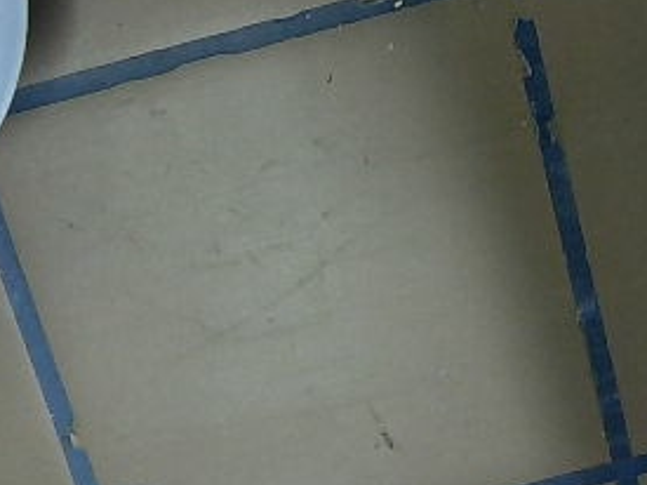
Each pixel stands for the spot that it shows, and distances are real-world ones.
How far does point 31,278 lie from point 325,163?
0.456 ft

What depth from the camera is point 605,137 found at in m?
0.463

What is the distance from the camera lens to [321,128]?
0.466m

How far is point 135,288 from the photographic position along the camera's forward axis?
49.2cm

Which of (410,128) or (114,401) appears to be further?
(114,401)

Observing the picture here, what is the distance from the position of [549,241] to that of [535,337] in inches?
1.81

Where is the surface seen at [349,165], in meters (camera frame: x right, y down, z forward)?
(0.011, -0.033, 0.471)

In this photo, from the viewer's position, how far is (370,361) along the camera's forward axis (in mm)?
500

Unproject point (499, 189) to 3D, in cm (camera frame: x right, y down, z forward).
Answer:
(7.7, -2.3, 47.2)

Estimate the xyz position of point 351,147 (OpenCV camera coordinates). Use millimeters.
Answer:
(12, -41, 468)

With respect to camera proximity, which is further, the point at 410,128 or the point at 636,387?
the point at 636,387

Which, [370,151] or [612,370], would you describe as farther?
[612,370]

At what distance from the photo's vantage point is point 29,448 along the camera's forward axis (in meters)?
0.518

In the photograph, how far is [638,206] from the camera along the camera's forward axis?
473 mm

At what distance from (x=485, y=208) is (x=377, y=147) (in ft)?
0.180

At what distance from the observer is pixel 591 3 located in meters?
0.445

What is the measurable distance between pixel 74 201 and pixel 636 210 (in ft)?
0.804

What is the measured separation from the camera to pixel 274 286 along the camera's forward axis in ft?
1.606

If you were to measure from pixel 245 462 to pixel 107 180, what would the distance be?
0.145m

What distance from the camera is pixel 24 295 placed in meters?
0.495

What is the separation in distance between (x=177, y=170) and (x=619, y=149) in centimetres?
19.1
